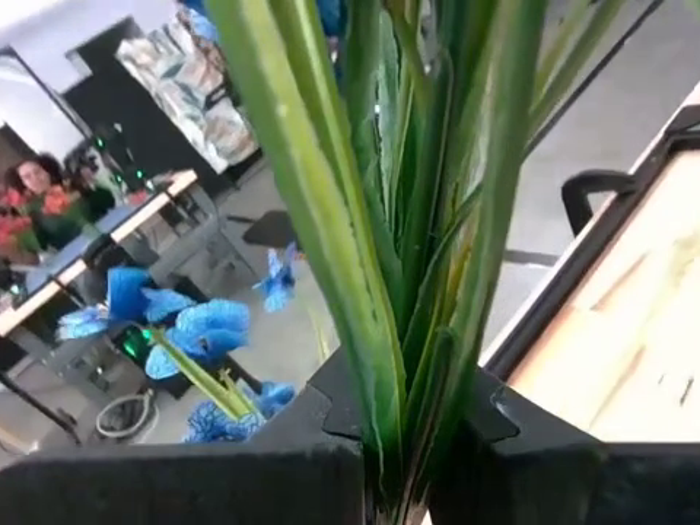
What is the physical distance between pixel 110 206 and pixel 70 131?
2.221 feet

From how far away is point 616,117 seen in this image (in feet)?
8.48

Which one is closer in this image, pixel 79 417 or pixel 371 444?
pixel 371 444

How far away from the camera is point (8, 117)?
3.06 meters

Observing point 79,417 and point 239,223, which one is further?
point 239,223

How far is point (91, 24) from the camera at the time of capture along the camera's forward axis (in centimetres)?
327.7

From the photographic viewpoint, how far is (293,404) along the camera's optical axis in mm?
68

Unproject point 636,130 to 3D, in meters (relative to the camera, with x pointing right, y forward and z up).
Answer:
(1.447, 2.377, 0.666)

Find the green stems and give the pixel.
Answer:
[379, 219]

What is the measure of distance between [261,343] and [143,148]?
5.812ft

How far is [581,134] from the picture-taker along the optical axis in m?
2.64

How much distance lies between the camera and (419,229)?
0.07 metres

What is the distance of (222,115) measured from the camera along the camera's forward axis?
376.6 cm

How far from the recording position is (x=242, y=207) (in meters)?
4.44

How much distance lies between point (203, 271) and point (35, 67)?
175.5 centimetres

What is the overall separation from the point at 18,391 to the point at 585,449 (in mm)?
3535

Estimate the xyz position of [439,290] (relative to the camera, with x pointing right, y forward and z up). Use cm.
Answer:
(1.4, 7.3, -0.4)

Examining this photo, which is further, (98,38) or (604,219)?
(98,38)
